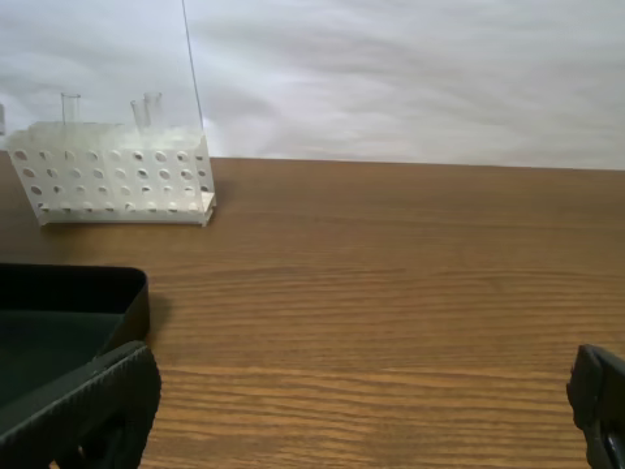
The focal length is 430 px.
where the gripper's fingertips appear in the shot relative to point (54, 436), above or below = above
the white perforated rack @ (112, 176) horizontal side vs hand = left
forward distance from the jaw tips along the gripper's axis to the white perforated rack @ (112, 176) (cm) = 33.2
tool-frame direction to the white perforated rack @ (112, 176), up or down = down
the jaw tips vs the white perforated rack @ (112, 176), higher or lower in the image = lower
